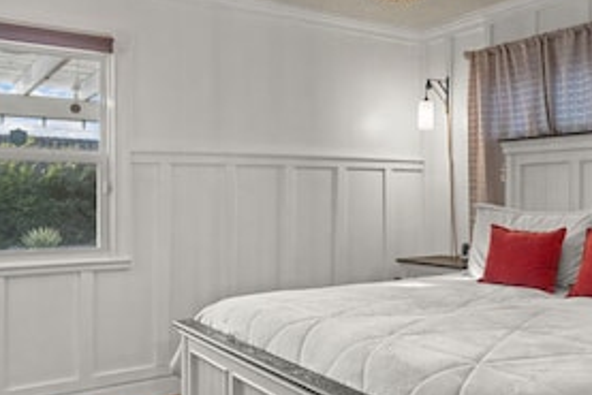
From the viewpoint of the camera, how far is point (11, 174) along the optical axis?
412cm

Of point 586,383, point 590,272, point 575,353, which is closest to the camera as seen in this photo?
point 586,383

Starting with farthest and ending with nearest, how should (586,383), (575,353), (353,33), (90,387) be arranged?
1. (353,33)
2. (90,387)
3. (575,353)
4. (586,383)

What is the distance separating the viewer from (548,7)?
4.25m

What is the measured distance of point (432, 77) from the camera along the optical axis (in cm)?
532

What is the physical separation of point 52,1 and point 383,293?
8.41 feet

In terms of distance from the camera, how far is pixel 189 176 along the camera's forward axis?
4475 millimetres

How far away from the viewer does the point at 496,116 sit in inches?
178

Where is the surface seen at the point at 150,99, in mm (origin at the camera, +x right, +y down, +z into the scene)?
(-850, -596, 4366)

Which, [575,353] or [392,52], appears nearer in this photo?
[575,353]

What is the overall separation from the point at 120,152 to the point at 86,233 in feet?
1.74

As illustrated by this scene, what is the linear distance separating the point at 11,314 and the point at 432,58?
11.3ft

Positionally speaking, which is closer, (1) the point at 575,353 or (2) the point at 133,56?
(1) the point at 575,353

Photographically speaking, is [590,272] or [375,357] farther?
[590,272]

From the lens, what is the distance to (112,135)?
14.1ft

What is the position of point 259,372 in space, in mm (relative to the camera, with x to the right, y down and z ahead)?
(-120, 649, 2495)

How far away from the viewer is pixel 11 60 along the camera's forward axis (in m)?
4.11

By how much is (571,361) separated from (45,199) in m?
3.30

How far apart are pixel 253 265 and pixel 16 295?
140 cm

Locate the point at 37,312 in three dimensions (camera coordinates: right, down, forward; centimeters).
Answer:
(-140, 66, 405)

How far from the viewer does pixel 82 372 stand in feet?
13.6

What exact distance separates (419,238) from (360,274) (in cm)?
64

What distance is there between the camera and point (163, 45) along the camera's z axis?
174 inches
